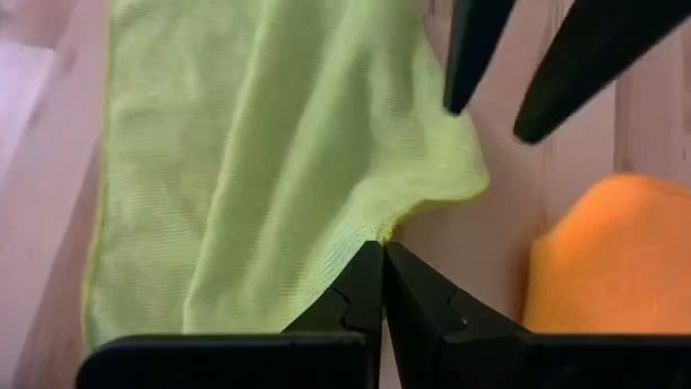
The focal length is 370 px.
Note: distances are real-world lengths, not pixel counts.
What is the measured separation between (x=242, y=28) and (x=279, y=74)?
0.135 ft

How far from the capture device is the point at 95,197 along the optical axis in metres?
0.207

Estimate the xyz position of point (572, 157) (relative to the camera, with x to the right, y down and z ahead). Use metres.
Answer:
(0.140, -0.023, 0.220)

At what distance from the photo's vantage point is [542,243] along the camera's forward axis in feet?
0.620

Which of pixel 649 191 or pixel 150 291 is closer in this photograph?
pixel 649 191

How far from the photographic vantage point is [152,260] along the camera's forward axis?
0.651ft

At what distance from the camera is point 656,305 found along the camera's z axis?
6.54 inches

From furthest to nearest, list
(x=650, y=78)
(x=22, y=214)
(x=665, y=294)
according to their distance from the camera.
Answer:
(x=650, y=78) → (x=22, y=214) → (x=665, y=294)

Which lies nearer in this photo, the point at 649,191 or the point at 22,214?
the point at 649,191

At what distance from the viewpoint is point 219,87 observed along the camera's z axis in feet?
0.724

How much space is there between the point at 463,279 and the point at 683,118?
0.182 metres

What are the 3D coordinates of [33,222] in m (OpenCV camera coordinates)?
(-0.171, 0.015, 0.203)

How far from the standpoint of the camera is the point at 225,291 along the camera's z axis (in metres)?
0.193

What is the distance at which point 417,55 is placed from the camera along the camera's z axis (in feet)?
0.749

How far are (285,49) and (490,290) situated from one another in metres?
0.183

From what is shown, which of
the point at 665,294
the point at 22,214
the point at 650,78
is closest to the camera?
the point at 665,294

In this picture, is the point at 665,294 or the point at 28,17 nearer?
the point at 665,294

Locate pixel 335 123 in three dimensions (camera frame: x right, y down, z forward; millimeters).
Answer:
(-6, -41, 213)

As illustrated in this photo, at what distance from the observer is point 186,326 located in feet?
0.613

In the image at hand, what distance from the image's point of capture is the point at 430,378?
0.064 metres

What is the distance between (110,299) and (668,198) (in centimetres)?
28.5

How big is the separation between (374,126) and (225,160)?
0.088 m

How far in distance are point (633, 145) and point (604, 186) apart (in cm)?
7.1
